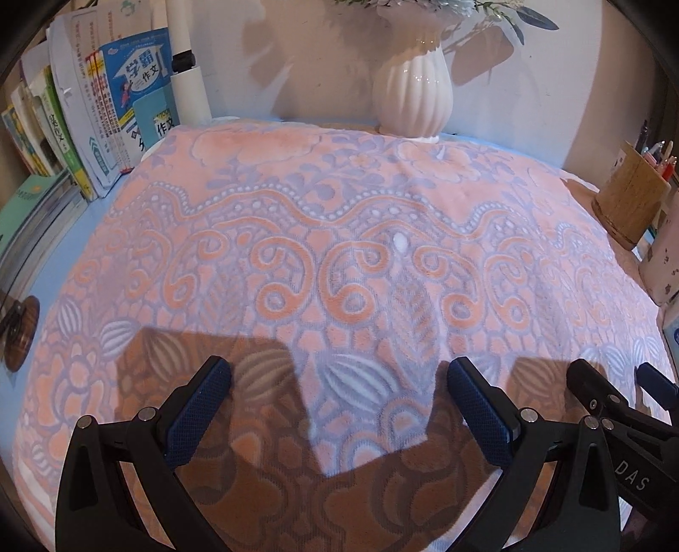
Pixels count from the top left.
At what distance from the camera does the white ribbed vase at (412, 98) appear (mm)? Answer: 205 mm
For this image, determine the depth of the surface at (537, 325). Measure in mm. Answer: 118 mm
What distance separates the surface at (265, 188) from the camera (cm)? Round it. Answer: 19 cm
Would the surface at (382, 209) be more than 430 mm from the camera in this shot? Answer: no
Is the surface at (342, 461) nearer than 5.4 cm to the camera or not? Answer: no
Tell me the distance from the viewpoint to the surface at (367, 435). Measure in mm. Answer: 91 mm
